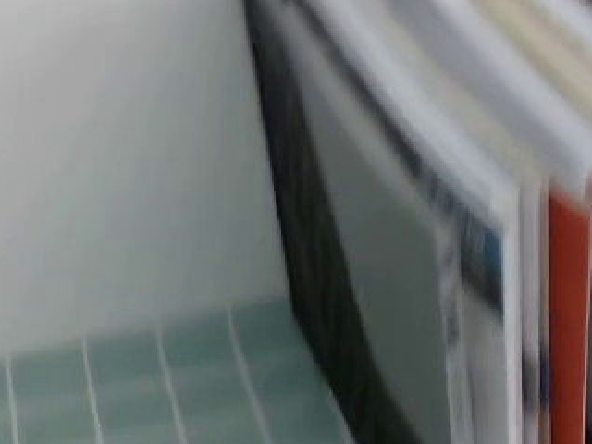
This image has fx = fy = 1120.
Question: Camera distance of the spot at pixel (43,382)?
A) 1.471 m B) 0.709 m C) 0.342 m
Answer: B) 0.709 m

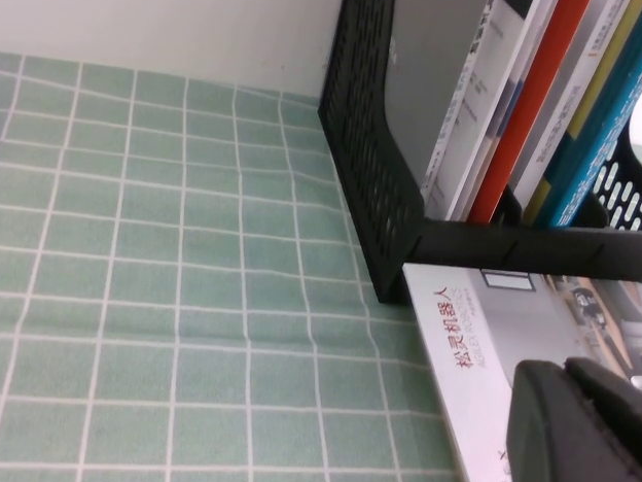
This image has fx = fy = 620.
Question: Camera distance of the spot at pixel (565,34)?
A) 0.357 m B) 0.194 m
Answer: A) 0.357 m

